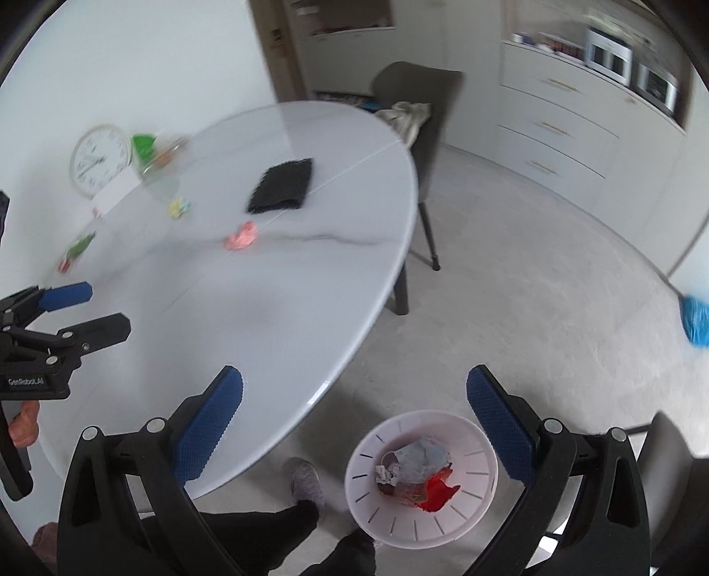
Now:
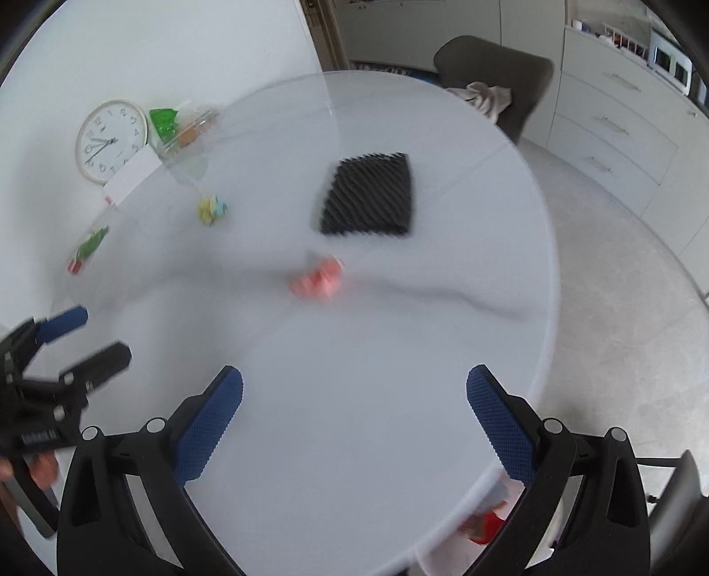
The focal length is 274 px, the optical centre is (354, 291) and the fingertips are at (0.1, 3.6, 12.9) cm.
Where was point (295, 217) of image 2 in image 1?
[235, 206]
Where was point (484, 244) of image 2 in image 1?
[355, 206]
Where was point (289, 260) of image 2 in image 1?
[227, 231]
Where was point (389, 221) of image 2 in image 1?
[289, 198]
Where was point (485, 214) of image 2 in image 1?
[361, 188]
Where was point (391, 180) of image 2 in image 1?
[298, 174]
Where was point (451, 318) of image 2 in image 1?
[322, 249]
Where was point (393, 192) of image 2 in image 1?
[297, 181]
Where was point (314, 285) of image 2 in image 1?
[237, 239]
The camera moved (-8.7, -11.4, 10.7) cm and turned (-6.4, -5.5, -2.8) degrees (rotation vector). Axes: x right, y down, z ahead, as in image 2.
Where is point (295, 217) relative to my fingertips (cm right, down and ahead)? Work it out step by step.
Same point in image 1: (235, 206)
Lens distortion: too large to triangulate
Estimated depth ≈ 32.2 cm
Right of the camera ≈ -7.2 cm
Down from the camera ≈ -9.1 cm
Offset = (right, down, depth) − fingertips = (-7.2, -9.1, 32.2) − (0.1, 3.6, 12.9) = (-7.3, -12.7, 19.3) cm
Between the fingers? no
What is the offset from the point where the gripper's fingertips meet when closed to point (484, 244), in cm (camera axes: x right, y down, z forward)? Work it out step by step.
Same point in image 1: (355, 206)
Lens distortion: too large to triangulate
Estimated depth ≈ 25.2 cm
Right of the camera ≈ 13.1 cm
Down from the camera ≈ -4.7 cm
Offset = (right, down, depth) − fingertips = (13.1, -4.7, 25.2) − (0.1, 3.6, 12.9) = (13.0, -8.3, 12.3) cm
Between the fingers? no
